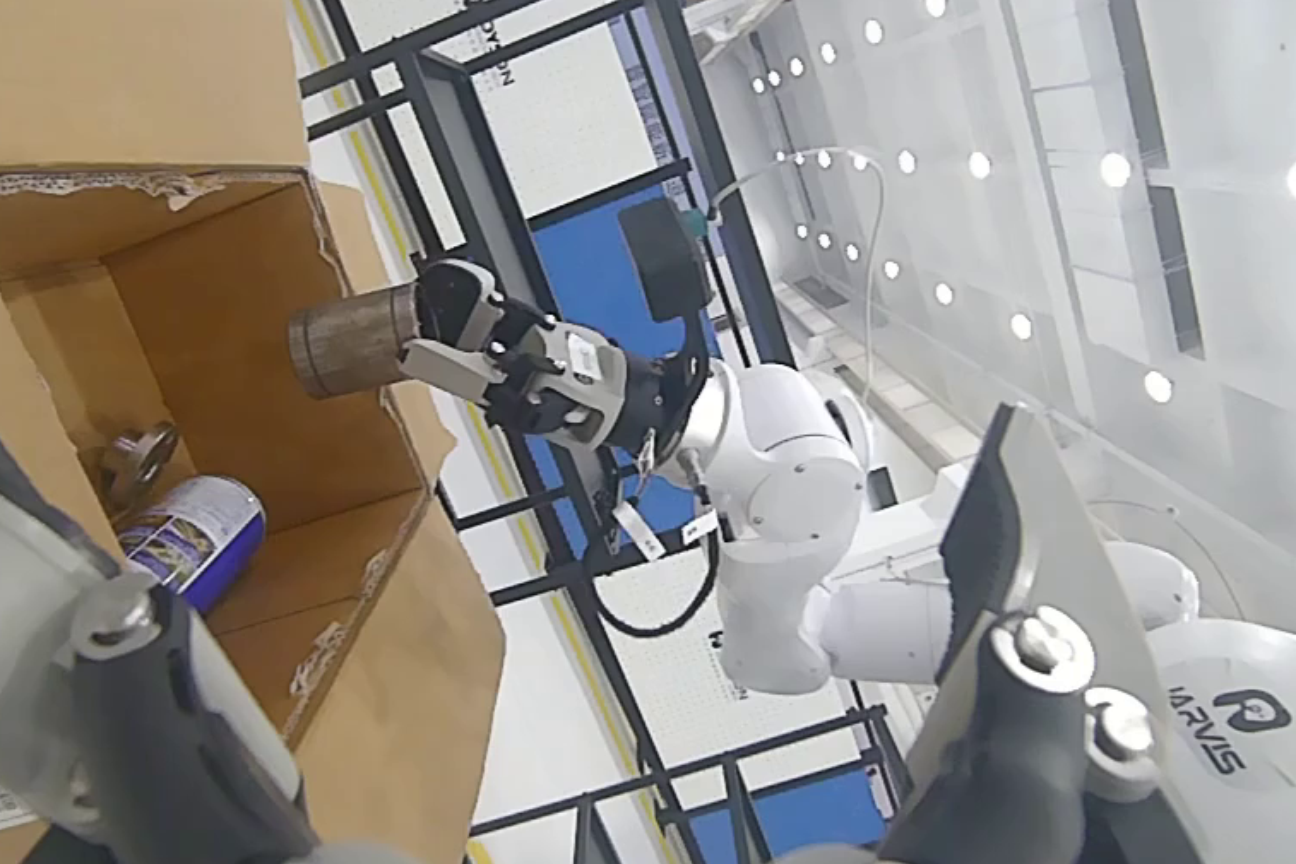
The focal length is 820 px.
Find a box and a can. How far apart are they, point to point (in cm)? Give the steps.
Box: pixel (101, 154), depth ≈ 29.9 cm
Can: pixel (201, 531), depth ≈ 45.1 cm
Offset in the image plane ≈ 17.1 cm
Depth offset = 45.1 - 29.9 = 15.2 cm
Total distance = sqrt(offset in the image plane^2 + depth offset^2) = sqrt(17.1^2 + 15.2^2) = 22.9 cm
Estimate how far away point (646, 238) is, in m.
0.405
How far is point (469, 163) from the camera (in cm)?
119.4
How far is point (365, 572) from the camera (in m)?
0.449
